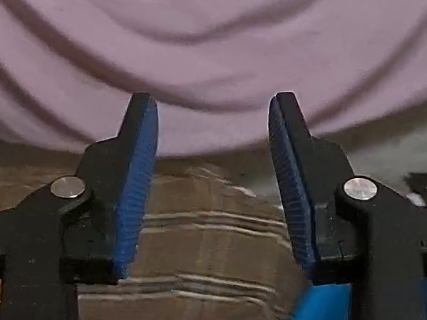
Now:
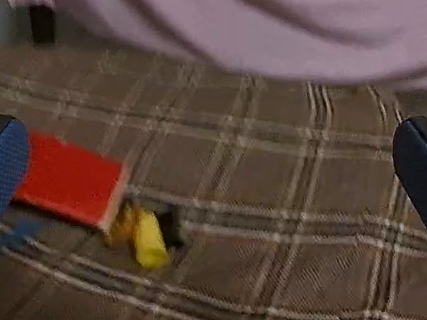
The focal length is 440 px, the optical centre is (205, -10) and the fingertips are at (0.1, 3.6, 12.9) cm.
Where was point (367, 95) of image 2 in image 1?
[192, 177]
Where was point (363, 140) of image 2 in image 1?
[181, 216]
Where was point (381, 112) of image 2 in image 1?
[198, 191]
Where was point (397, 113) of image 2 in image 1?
[215, 189]
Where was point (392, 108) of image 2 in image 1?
[215, 184]
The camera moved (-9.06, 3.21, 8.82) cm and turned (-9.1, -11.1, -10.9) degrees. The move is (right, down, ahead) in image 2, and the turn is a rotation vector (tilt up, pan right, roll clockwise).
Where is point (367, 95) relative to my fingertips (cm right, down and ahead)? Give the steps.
In image 1: (192, 177)
Lens distortion: too large to triangulate
Estimated depth ~ 31.2 cm
Right of the camera ~ 12.4 cm
Down from the camera ~ 8.0 cm
Offset = (right, down, depth) - fingertips = (12.4, 8.0, 31.2) - (0.1, 3.6, 12.9) = (12.3, 4.4, 18.3) cm
Between the fingers? no
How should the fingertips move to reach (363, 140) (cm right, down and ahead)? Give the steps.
In image 1: (181, 216)
Lens distortion: too large to triangulate
Estimated depth ~ 26.6 cm
Right of the camera ~ 10.5 cm
Down from the camera ~ 10.0 cm
Offset = (right, down, depth) - fingertips = (10.5, 10.0, 26.6) - (0.1, 3.6, 12.9) = (10.4, 6.4, 13.7) cm
Between the fingers? no
